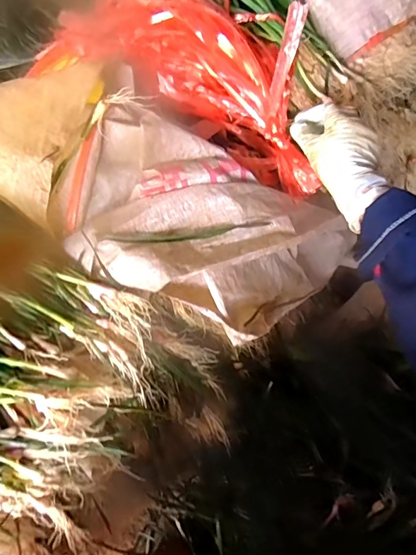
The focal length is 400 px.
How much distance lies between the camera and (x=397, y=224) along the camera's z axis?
1.293 ft

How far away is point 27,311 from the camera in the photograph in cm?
51.4

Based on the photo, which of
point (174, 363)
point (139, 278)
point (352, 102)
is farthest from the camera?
point (352, 102)

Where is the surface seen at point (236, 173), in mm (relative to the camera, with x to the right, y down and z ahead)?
(39, -141, 543)

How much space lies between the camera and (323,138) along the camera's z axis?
46.8cm

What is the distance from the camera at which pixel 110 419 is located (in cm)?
53.2

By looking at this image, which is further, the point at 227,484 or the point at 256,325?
the point at 227,484

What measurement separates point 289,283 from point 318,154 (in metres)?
0.236

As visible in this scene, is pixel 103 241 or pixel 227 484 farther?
pixel 227 484

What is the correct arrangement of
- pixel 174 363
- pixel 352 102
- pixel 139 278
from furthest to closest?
pixel 352 102
pixel 174 363
pixel 139 278

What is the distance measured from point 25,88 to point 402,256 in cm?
55.2

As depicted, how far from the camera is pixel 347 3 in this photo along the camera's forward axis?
66.4 cm

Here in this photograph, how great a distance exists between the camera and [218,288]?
0.525 metres

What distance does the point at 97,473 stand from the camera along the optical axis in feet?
1.635

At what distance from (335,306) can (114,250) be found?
0.638 m

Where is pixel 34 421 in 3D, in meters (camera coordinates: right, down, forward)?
(-0.207, 0.171, 0.483)

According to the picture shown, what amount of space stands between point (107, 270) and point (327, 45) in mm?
535

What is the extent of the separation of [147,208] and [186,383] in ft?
0.843

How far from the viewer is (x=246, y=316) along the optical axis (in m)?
0.577

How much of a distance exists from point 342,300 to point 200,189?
1.981ft

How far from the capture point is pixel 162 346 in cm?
56.0

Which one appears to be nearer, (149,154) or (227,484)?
(149,154)

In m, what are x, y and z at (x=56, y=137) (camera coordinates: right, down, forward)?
(-0.191, -0.176, 0.502)
